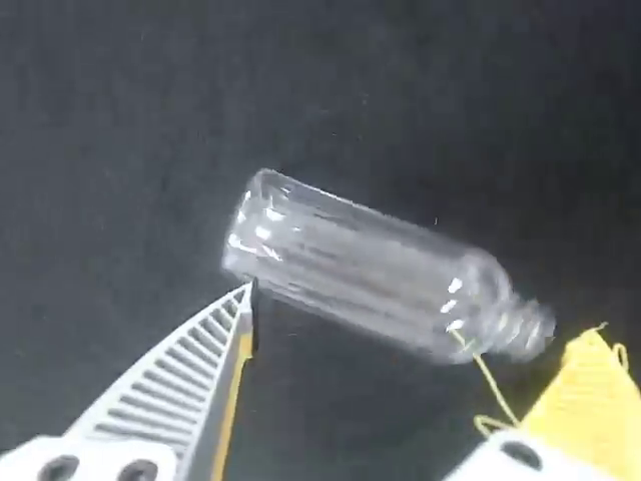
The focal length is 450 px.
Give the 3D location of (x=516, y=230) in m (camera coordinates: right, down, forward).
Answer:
(0.076, -0.001, 0.168)

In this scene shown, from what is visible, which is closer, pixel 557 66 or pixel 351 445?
pixel 557 66

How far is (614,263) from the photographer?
0.536 feet

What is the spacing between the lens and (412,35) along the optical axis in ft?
0.53

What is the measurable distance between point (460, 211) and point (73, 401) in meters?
0.21

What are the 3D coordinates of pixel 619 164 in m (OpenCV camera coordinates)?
(0.107, -0.024, 0.157)

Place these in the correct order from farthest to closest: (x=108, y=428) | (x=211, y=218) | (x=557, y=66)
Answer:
(x=211, y=218)
(x=557, y=66)
(x=108, y=428)

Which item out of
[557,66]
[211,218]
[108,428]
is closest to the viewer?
[108,428]

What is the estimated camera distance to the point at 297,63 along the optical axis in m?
0.17

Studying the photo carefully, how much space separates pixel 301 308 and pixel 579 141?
0.394ft

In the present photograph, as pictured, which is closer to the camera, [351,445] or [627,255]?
[627,255]

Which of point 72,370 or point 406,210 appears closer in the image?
point 406,210

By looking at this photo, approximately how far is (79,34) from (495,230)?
7.19 inches

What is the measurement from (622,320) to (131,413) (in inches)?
6.63

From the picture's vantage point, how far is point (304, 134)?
0.18 meters

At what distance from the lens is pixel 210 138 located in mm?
184

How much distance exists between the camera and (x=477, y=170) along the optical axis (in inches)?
6.56

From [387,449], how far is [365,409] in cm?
2.1

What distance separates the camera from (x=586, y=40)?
0.496 ft

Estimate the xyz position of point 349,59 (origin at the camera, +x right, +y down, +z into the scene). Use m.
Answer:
(0.015, -0.064, 0.167)

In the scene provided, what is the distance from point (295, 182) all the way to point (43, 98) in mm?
116

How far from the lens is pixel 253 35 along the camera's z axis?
17.2 centimetres

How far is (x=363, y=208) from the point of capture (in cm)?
17.8
